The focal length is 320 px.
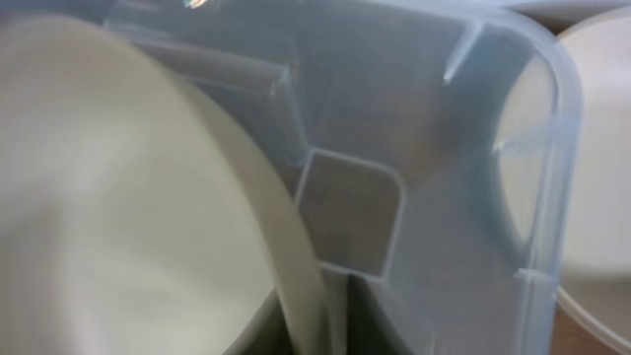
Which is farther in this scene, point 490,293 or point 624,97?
point 624,97

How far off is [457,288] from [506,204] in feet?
0.217

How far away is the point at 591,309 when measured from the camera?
0.201 metres

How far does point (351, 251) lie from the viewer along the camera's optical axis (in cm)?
21.4

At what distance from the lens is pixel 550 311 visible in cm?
20.1

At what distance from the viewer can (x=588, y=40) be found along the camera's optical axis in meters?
0.216

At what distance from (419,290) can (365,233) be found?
0.050m

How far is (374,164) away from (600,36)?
0.577 ft

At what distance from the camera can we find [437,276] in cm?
20.9

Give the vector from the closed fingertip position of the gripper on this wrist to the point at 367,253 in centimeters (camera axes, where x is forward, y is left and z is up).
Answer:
(11.8, -3.7, -1.7)

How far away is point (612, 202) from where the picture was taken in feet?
0.706

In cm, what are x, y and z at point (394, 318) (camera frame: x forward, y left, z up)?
(20.4, -5.3, -9.1)

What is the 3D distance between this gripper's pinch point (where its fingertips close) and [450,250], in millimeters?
150

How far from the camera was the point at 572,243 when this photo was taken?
0.210 m

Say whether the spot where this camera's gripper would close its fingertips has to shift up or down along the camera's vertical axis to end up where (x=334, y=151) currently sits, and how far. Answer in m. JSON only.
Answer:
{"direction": "up", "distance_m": 0.052}

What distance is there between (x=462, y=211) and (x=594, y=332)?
0.345 feet

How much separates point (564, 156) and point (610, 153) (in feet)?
0.108

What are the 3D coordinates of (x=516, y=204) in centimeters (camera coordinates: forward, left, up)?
(21.6, -13.9, -1.9)

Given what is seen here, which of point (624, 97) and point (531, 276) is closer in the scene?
point (531, 276)

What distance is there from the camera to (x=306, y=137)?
0.714 feet

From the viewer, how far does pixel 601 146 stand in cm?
22.4

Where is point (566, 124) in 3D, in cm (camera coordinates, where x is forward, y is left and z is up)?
(22.7, -18.2, 3.7)

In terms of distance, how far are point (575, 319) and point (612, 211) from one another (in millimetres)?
78
